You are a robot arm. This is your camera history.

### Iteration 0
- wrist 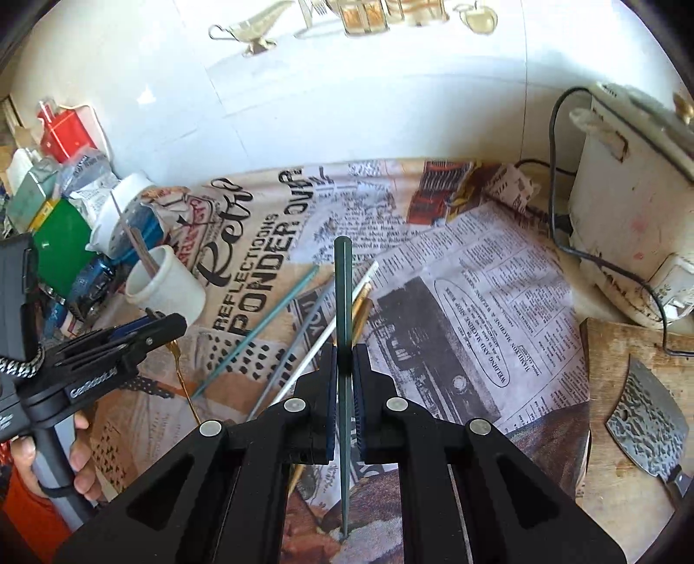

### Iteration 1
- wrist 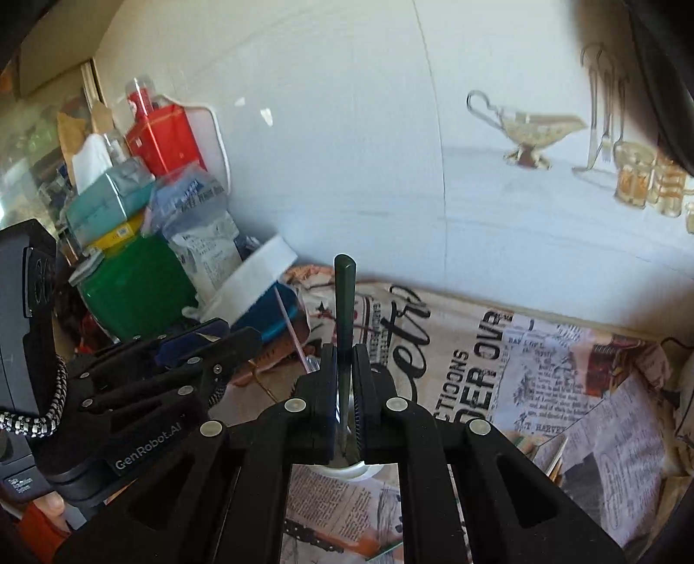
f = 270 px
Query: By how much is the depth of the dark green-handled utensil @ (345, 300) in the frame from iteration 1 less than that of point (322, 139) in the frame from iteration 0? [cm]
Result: 26 centimetres
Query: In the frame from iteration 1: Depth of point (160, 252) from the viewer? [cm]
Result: 37 centimetres
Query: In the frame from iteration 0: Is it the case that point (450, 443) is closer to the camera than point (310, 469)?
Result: yes
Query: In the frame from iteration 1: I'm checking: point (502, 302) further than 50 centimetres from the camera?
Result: no
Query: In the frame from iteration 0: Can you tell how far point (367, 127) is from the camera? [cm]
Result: 33 centimetres
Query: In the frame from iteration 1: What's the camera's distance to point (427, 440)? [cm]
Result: 6 centimetres
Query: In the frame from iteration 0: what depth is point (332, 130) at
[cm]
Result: 34 centimetres
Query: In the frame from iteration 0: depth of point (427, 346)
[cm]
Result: 24 centimetres
